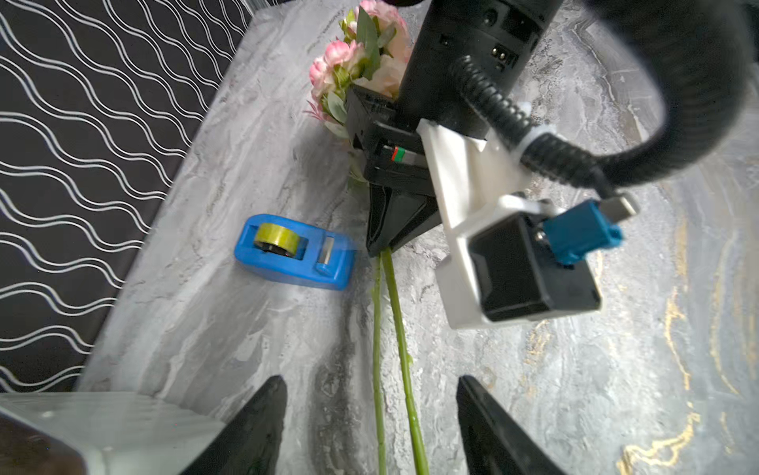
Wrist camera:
- TCP correction for the bouquet located at (x=365, y=60): left by 0.007 m / up by 0.101 m
- the bouquet located at (x=365, y=60) z distance from camera: 0.204 m
